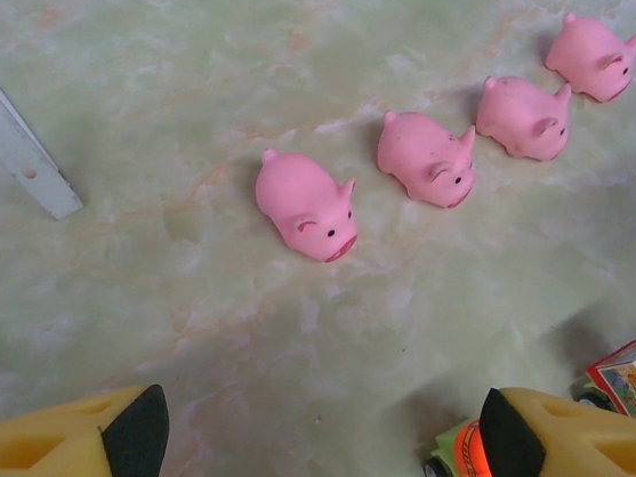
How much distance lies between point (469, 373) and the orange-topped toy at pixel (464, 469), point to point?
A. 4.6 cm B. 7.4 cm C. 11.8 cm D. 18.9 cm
A
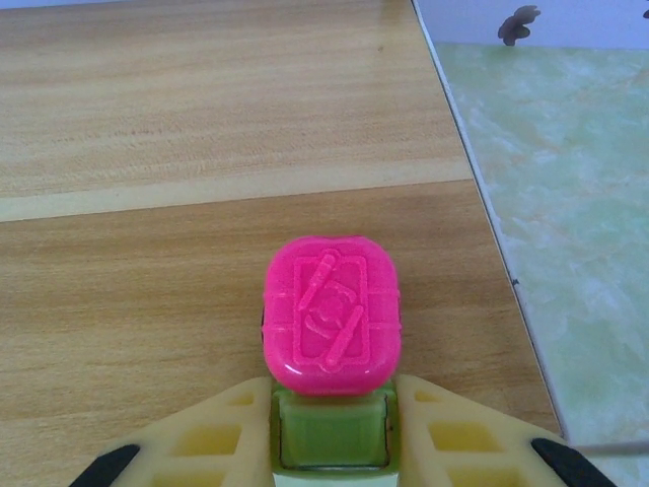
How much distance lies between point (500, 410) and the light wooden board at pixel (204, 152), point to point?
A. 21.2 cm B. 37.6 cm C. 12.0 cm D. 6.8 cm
C
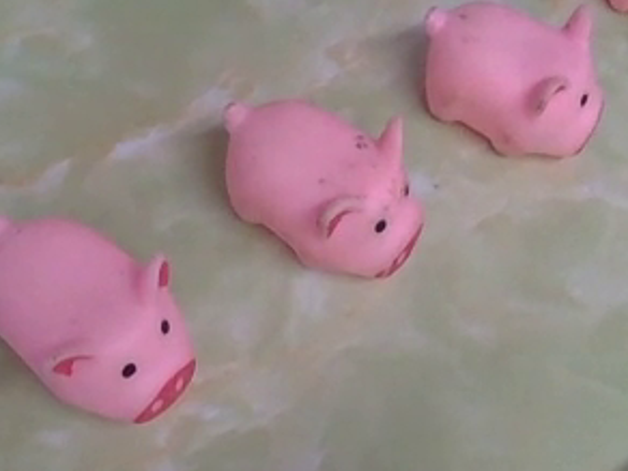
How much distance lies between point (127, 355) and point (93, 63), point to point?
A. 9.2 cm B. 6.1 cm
A
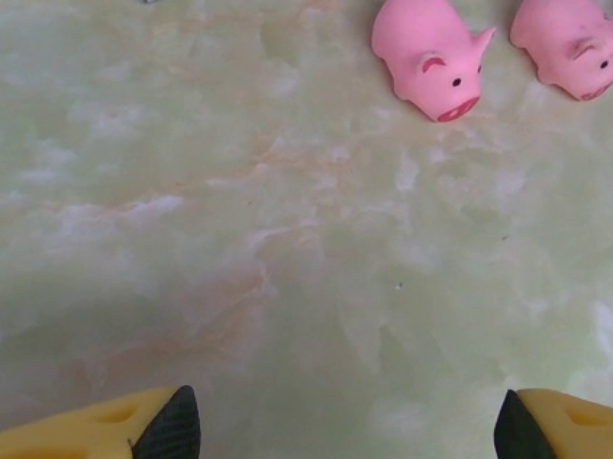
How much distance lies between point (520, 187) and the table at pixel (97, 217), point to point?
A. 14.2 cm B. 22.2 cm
A
